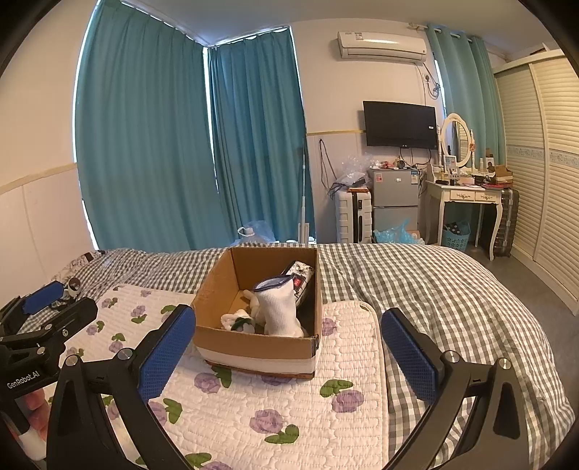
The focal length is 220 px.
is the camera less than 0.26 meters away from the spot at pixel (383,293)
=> no
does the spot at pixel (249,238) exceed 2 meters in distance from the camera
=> no
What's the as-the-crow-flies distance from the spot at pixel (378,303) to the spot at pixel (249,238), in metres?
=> Roughly 1.36 meters.
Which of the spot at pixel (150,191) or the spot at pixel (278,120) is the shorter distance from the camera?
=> It looks like the spot at pixel (150,191) is nearer.
